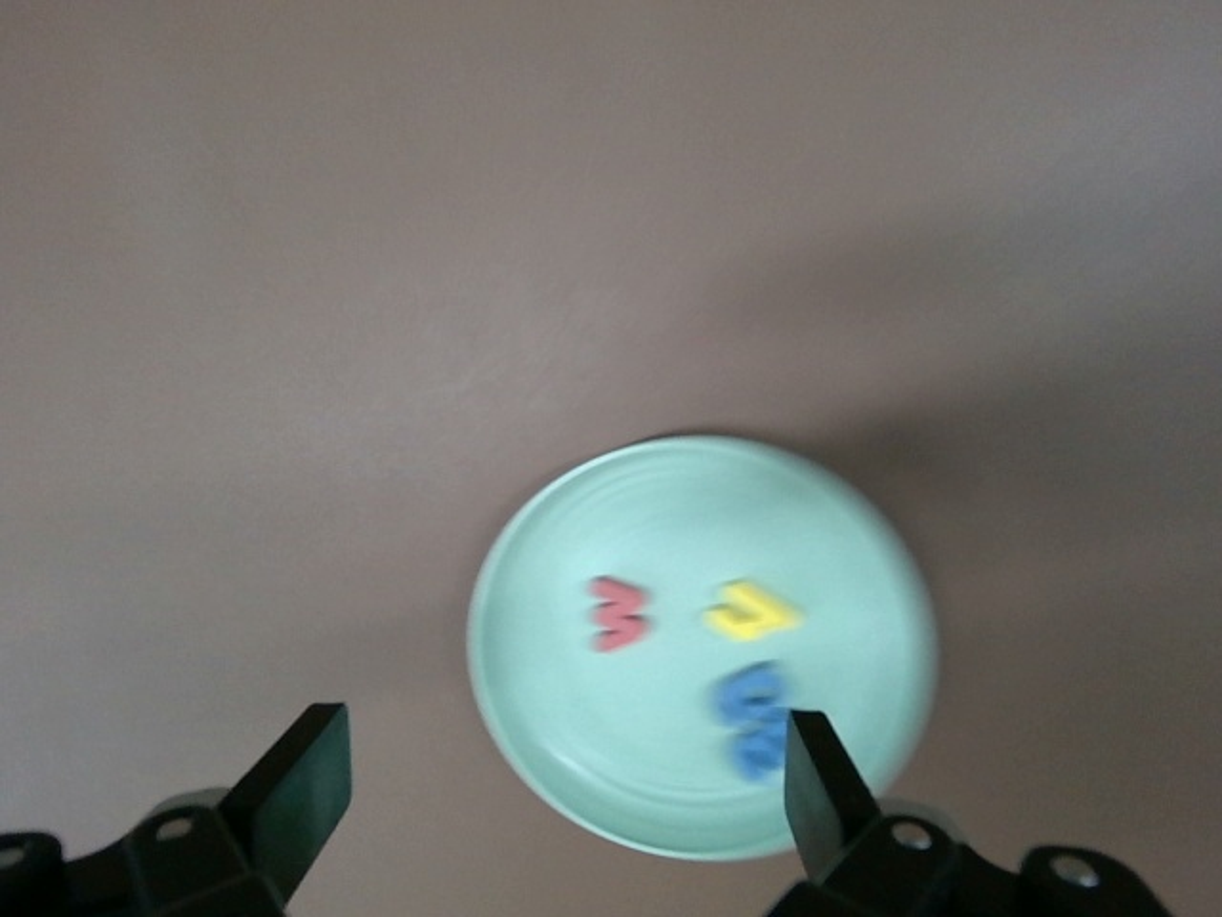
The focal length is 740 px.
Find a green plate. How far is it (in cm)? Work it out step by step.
Location: (694, 587)
Opposite edges: (511, 763), (890, 529)
Size in pixels = √((890 − 511)² + (763 − 529)²) = 445 px
Real size ≈ 20.8 cm
Depth = focal length × real size / size in pixels = 740 × 20.8 / 445 = 34.6 cm
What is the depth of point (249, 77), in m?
0.338
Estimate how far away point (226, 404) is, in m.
0.368
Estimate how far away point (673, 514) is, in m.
0.341
